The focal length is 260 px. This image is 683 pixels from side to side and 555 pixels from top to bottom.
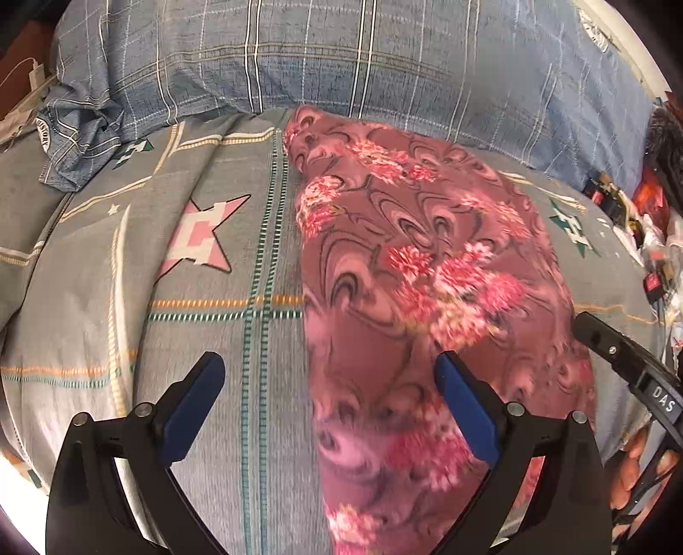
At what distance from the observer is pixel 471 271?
12.7 cm

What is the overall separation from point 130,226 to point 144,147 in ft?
0.60

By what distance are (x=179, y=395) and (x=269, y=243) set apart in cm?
12.4

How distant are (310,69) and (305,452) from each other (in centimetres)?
39.2

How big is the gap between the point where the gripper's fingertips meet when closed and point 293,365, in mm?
25

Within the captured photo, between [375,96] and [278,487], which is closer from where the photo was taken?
[278,487]

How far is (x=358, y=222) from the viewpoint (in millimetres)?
135

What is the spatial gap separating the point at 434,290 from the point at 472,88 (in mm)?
355

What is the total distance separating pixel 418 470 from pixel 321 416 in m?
0.05

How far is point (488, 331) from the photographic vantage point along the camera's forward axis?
11.3 centimetres

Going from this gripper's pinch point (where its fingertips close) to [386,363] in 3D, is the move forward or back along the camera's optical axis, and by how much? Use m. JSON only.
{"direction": "back", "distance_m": 0.025}

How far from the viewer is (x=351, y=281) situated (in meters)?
0.12

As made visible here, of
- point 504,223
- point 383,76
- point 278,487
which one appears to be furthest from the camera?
point 383,76

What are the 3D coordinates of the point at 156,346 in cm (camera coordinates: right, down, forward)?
(-11.1, 4.1, 13.6)

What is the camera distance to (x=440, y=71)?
25.4 cm

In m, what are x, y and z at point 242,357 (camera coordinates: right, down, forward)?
(-0.050, 0.043, 0.139)

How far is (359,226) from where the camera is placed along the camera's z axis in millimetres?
134

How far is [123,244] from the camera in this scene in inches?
6.38

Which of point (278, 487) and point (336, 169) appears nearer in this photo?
point (278, 487)

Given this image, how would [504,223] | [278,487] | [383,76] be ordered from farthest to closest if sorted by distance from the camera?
[383,76] > [504,223] > [278,487]

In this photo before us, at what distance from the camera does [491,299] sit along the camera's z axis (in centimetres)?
12.0

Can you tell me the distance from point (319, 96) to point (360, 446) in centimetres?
37.1

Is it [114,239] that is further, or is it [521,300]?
[114,239]

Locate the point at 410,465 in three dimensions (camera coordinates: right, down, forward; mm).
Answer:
(34, 81, 91)

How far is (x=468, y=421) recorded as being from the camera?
0.07m

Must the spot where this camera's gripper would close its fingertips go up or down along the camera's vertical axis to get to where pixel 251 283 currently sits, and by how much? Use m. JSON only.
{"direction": "up", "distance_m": 0.033}

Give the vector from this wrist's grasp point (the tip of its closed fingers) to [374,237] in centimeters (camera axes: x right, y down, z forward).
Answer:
(2.2, -5.7, 0.1)
